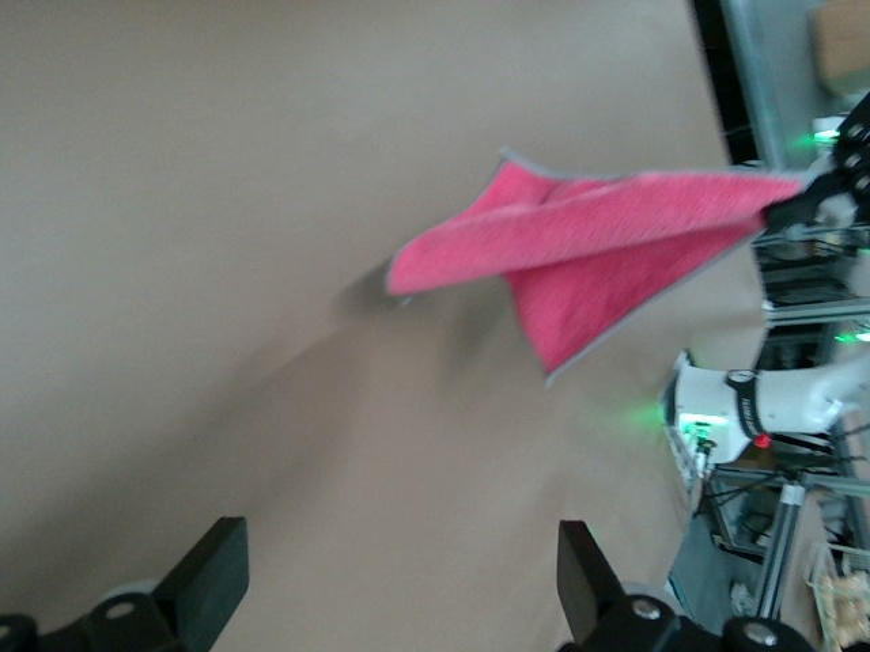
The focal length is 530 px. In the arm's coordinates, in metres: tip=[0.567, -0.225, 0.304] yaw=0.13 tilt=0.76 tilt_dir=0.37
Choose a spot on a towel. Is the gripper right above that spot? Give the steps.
Towel: pixel (585, 250)
Where the gripper would land: (148, 442)
Gap right in the image: about 0.266 m
Gap up in the image: about 0.145 m
Image right, in the arm's axes = (cos(yaw), sin(yaw)) = (cos(0.13), sin(0.13)) = (0.992, 0.130)
Image up, in the arm's axes = (-sin(yaw), cos(yaw)) = (-0.130, 0.992)
Move = gap right * image right + gap up * image up = 0.266 * (0.992, 0.130) + 0.145 * (-0.130, 0.992) = (0.245, 0.178) m
New position = tip + move = (0.567, -0.225) + (0.245, 0.178) = (0.812, -0.047) m
Length of the move = sqrt(0.245^2 + 0.178^2) = 0.303 m
Lined up (within 0.02 m)? 0.303 >= 0.02, so no
